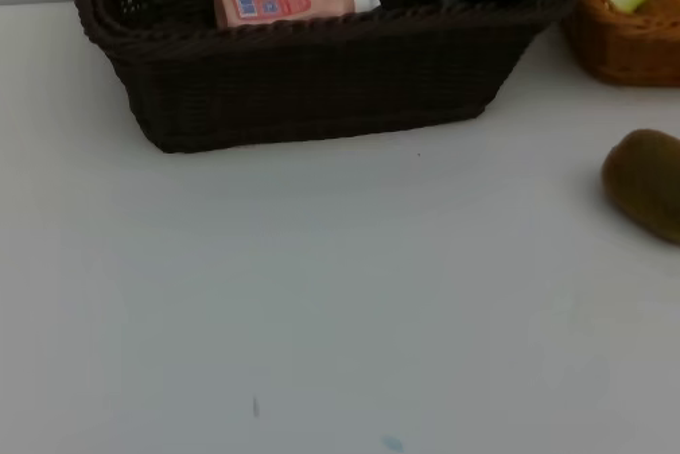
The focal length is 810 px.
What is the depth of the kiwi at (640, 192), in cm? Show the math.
Real size ≈ 6.0 cm
Edge pixels: (640, 130), (640, 227)
Apparent size = 227 - 130 = 97 px
Distance = focal length × real size / apparent size = 810 × 6.0 / 97 = 50.1 cm
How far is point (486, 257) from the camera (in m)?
0.500
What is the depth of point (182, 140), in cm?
53.3
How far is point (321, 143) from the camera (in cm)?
55.8
